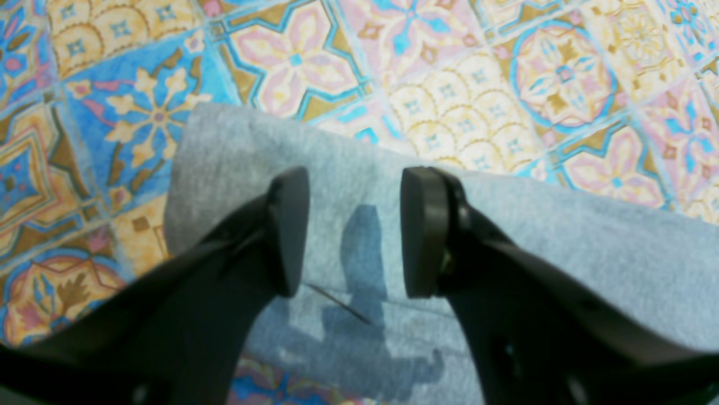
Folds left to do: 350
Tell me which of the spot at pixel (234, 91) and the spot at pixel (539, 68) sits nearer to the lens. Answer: The spot at pixel (234, 91)
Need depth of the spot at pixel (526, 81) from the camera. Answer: About 22.3 cm
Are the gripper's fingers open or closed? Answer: The gripper is open, with a clear gap between its two black fingers.
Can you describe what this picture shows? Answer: Two black gripper fingers reach in from the bottom of the picture over a piece of light grey-blue fabric. The fabric lies on a surface with a colourful tile-like pattern of flowers and geometric shapes in blue, pink, yellow and tan.
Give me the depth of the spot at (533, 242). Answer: About 19.7 cm
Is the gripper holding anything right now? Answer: Nothing is held between the fingers, though they are over a piece of grey-blue fabric.
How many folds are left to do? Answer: There are 350 folds left to do.
